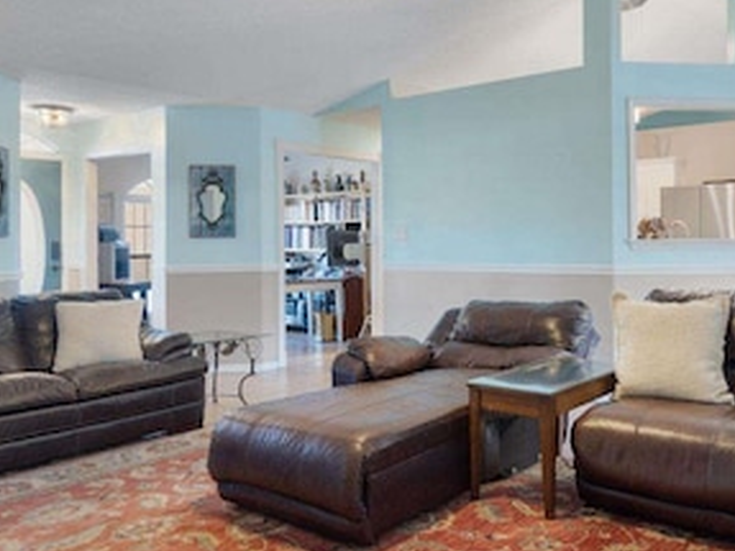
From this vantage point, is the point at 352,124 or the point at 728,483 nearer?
the point at 728,483

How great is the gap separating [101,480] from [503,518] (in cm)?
198

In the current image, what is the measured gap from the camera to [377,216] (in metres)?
7.28

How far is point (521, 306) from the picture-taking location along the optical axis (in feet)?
13.1

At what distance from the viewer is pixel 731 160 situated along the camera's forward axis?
23.8ft

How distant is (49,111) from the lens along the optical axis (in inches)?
273

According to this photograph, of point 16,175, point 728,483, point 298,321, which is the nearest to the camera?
point 728,483

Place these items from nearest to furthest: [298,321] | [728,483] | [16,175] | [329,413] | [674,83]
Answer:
1. [728,483]
2. [329,413]
3. [674,83]
4. [16,175]
5. [298,321]

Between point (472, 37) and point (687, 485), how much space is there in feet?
13.9

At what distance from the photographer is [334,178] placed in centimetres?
917

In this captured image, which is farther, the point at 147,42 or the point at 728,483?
the point at 147,42

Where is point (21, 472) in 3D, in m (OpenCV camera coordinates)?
(-1.67, 0.96, 3.92)

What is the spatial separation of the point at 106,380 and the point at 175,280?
263 cm

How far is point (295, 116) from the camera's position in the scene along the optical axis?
705 centimetres

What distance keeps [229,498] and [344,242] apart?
5.75 metres

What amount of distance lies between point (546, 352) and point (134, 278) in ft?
25.3

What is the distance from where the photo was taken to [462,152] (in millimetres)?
5929

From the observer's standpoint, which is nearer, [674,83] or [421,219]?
[674,83]

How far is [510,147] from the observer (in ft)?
18.3

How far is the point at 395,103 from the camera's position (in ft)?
21.1

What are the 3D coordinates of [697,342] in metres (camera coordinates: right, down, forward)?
(1.44, 0.29, 2.97)

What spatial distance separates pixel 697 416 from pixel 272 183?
4.95 metres

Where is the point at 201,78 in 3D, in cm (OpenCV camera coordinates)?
(-132, -163, 602)
